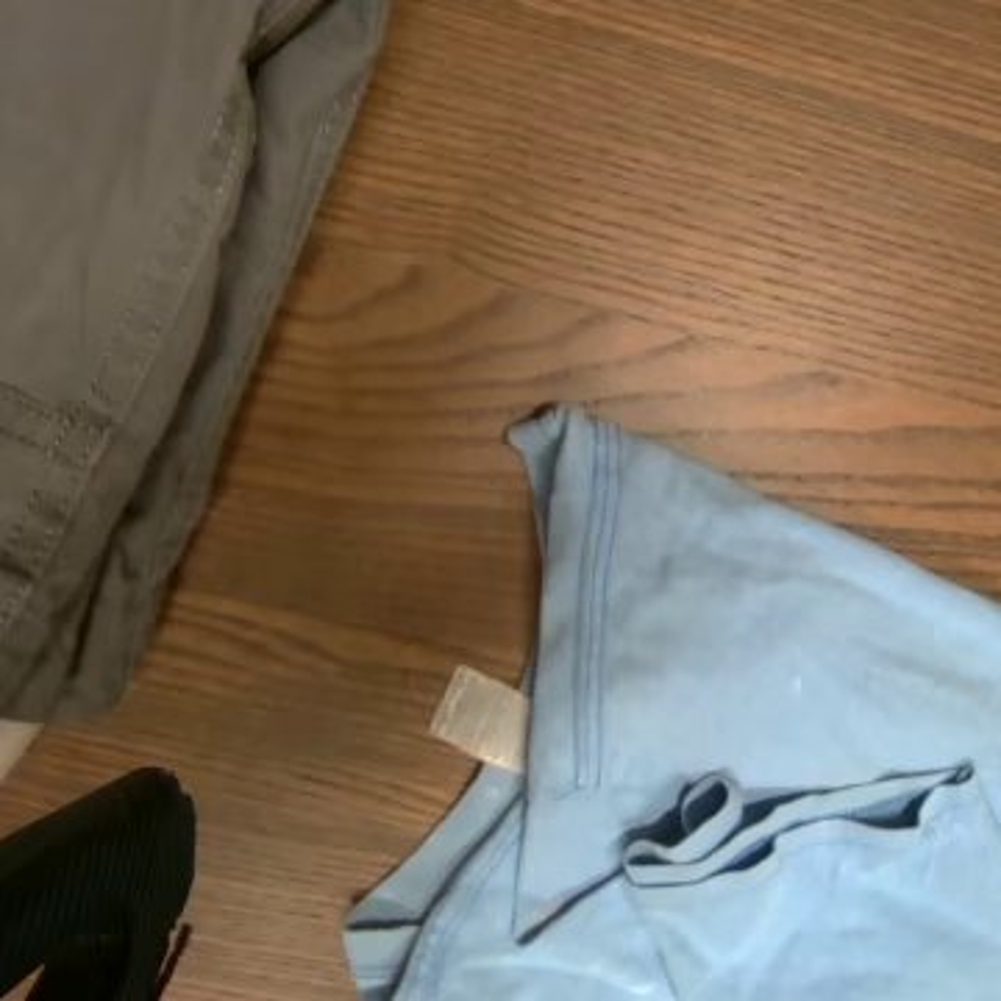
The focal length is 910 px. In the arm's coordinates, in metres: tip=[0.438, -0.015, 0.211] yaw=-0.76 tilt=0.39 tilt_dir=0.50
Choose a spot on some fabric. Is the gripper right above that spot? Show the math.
Fabric: pixel (20, 212)
Where the gripper would land: (543, 550)
Gap right in the image ≈ -0.119 m
Gap up in the image ≈ 0.088 m
Image right, in the arm's axes = (cos(yaw), sin(yaw)) = (cos(-0.76), sin(-0.76)) = (0.725, -0.689)
Image up, in the arm's axes = (-sin(yaw), cos(yaw)) = (0.689, 0.725)
Move = gap right × image right + gap up × image up = -0.119 × (0.725, -0.689) + 0.088 × (0.689, 0.725) = (-0.026, 0.146) m
New position = tip + move = (0.438, -0.015) + (-0.026, 0.146) = (0.412, 0.131) m
Distance to move = √((-0.026)² + 0.146²) = 0.148 m
Lined up (within 0.02 m)? 0.148 ≥ 0.02, so no
